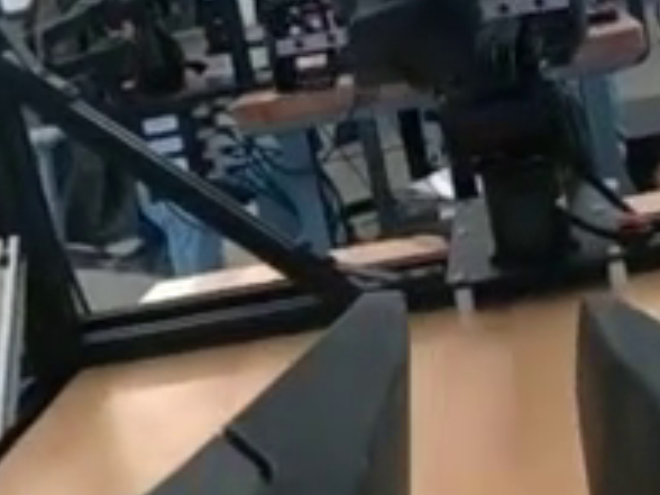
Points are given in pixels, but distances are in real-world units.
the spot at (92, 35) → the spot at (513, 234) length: 157.3cm
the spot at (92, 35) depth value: 216.2cm
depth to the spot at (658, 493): 8.4cm
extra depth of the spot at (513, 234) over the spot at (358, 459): 69.3cm
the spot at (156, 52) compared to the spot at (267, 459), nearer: the spot at (267, 459)
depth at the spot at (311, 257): 80.2cm
